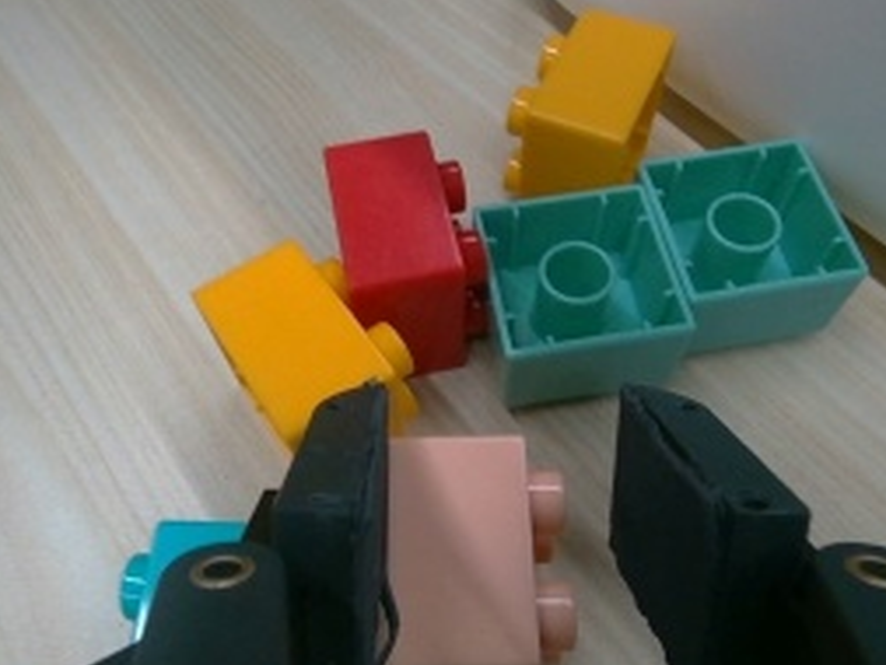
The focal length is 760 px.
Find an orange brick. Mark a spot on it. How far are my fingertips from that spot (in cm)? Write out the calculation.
Where the fingertips would meet: at (496, 439), depth ≈ 11.2 cm
Orange brick: at (292, 334), depth ≈ 11.5 cm
Ahead = object depth - fingertip depth = 11.5 - 11.2 = 0.3 cm
Right of the fingertips ≈ -3.1 cm
Down from the fingertips ≈ -1.6 cm
Distance = √(ahead² + right² + down²) = √(0.3² + (-3.1)² + (-1.6)²) = 3.5 cm
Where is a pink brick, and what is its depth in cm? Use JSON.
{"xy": [460, 561], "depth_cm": 8.8}
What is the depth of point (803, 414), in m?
0.14
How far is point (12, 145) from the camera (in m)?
0.18
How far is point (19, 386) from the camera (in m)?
0.15
